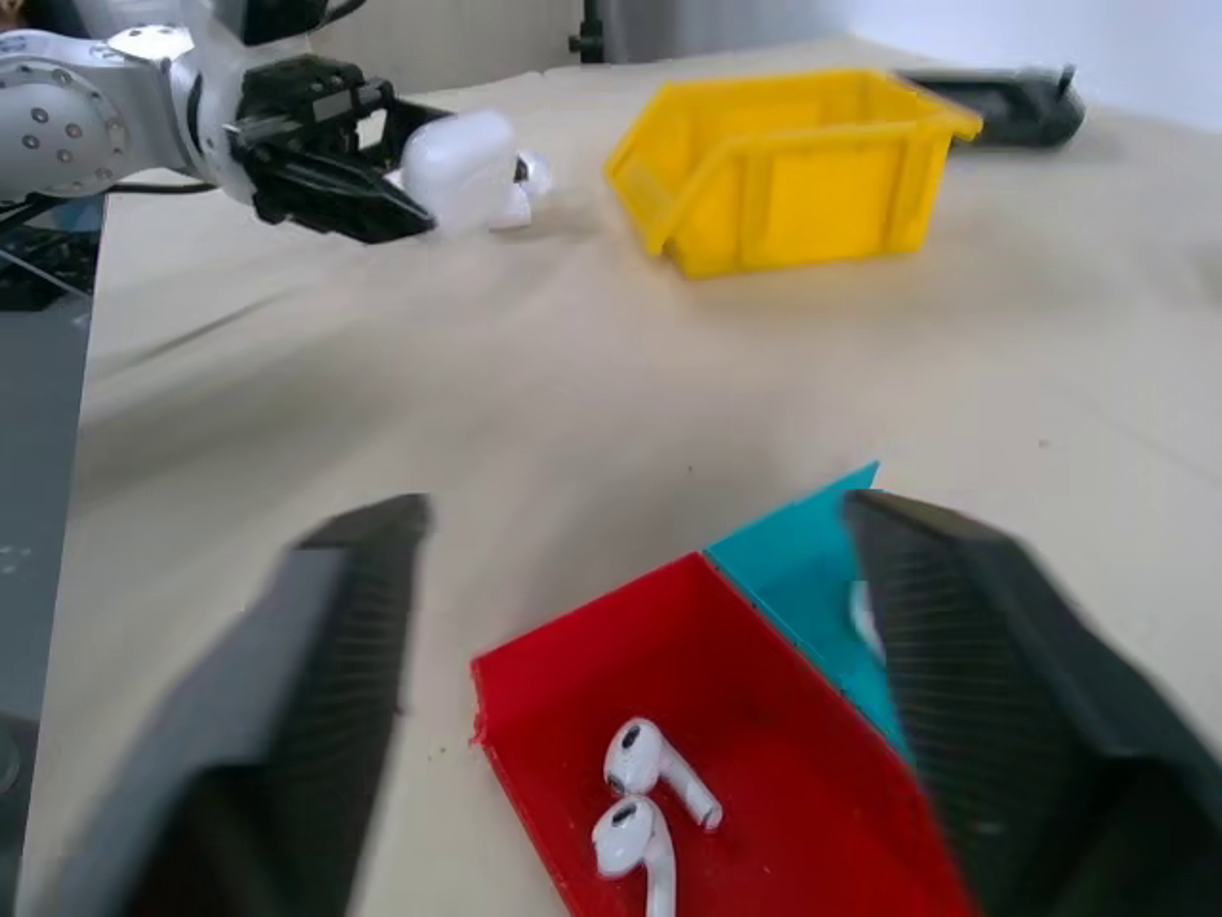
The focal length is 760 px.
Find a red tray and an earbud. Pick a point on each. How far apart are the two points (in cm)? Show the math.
Red tray: pixel (829, 831), depth ≈ 19.7 cm
Earbud: pixel (631, 835), depth ≈ 18.6 cm
Difference across the image ≈ 5.3 cm
Depth difference = 19.7 − 18.6 = 1.1 cm
Distance = √(difference across the image² + depth difference²) = √(5.3² + 1.1²) = 5.4 cm
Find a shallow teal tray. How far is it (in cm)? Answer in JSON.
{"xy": [791, 562], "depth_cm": 25.7}
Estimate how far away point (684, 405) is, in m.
0.33
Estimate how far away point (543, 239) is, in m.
0.47
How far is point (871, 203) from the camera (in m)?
0.41
